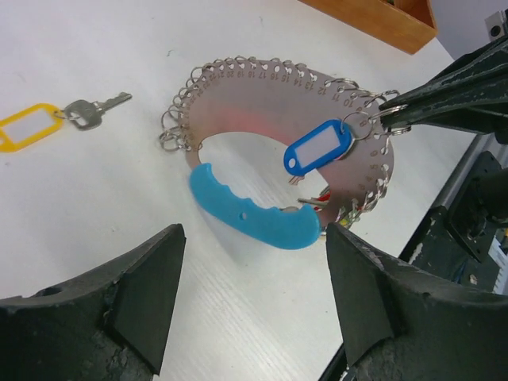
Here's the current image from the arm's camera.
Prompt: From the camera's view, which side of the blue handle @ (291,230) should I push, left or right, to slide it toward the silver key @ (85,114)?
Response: right

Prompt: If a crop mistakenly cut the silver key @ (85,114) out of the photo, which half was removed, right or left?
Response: left

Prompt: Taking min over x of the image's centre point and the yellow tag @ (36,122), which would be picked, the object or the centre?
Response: the object

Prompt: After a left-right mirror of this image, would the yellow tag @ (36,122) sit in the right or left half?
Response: right

